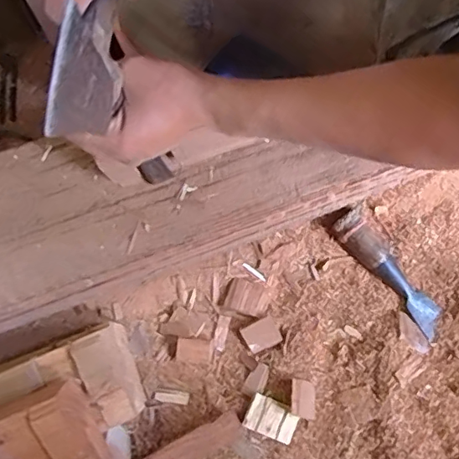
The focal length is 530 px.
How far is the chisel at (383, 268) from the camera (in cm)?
72.9
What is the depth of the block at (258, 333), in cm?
69.1
